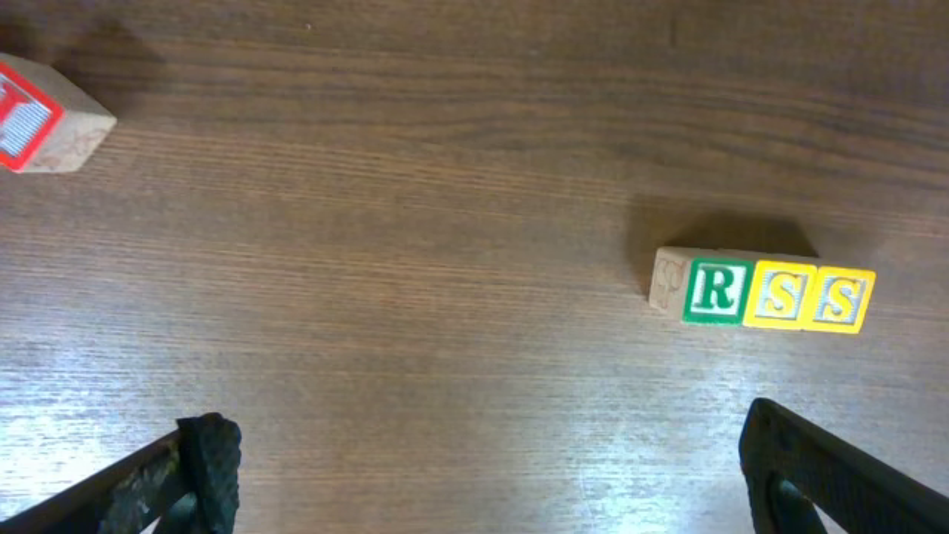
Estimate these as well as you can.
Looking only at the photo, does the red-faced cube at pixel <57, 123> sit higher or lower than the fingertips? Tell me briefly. In the photo, the red-faced cube at pixel <57, 123> appears higher than the fingertips.
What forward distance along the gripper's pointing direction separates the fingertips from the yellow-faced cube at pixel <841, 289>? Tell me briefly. The yellow-faced cube at pixel <841, 289>: 12.1 centimeters.
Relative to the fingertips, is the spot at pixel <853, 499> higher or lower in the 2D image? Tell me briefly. The spot at pixel <853, 499> is lower in the 2D image.
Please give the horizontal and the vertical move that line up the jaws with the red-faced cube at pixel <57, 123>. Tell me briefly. I'd say 14.5 centimeters left and 4.4 centimeters up.
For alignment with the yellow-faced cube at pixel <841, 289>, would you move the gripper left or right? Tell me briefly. My answer: right.
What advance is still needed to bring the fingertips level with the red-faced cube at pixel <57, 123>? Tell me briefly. About 9.9 centimeters, forward only.
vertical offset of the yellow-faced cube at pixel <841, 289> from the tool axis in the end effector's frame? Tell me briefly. It's 3.3 centimeters down in the gripper's frame.
